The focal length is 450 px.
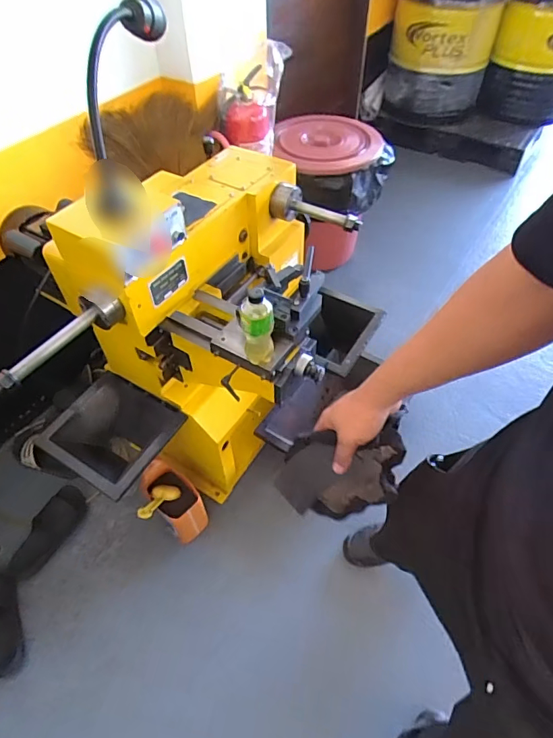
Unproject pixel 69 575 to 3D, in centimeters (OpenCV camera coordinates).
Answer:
(-57.9, 57.7, 126.7)

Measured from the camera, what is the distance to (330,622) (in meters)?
1.180

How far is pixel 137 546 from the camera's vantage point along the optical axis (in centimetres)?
131.1

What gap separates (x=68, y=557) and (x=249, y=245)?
1020 millimetres

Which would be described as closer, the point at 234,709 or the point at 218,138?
the point at 234,709

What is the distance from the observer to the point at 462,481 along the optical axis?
0.548 m

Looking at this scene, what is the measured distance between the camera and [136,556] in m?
1.295

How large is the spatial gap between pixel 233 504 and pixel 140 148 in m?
1.196

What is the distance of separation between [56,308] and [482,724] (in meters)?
1.232

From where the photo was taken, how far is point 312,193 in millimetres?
1775

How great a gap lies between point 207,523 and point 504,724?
3.277 feet

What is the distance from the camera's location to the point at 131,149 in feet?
4.903

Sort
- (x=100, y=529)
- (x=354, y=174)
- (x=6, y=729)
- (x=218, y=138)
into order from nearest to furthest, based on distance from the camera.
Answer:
(x=6, y=729) < (x=100, y=529) < (x=218, y=138) < (x=354, y=174)

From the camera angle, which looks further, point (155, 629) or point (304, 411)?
point (304, 411)

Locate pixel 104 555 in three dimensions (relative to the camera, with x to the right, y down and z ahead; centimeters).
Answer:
(-49.4, 53.5, 130.3)

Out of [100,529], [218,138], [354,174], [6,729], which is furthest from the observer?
[354,174]

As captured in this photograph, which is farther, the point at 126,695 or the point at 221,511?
the point at 221,511

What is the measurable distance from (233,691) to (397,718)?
396mm

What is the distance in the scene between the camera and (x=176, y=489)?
1261mm

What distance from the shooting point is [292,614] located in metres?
1.202

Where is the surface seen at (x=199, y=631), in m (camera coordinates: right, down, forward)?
(-0.202, 0.693, 1.201)

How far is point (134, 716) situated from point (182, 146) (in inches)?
66.77

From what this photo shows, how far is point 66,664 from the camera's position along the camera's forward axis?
1.142 metres
